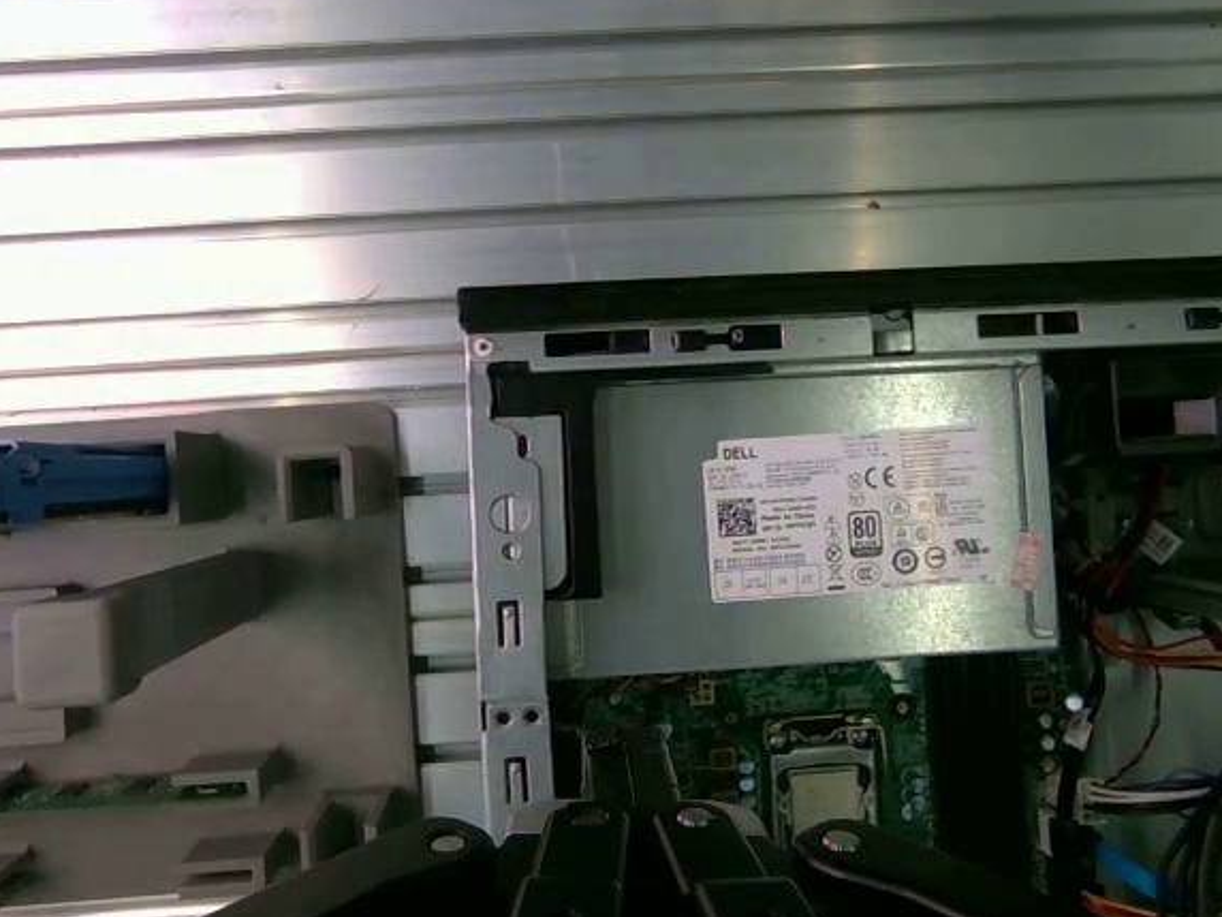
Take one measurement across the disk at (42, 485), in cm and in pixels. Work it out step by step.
Actual size ≈ 2.4 cm
Edges: (42, 443), (42, 520)
Size in pixels = 520 − 443 = 77 px
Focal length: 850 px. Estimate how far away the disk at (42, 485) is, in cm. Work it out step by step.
Distance = focal length × actual size / size in pixels = 850 × 2.4 / 77 = 26.5 cm
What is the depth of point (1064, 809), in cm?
33.5
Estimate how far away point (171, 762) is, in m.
0.36
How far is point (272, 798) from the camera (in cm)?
36.5
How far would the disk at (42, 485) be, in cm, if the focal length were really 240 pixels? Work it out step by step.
Distance = focal length × actual size / size in pixels = 240 × 2.4 / 77 = 7.5 cm
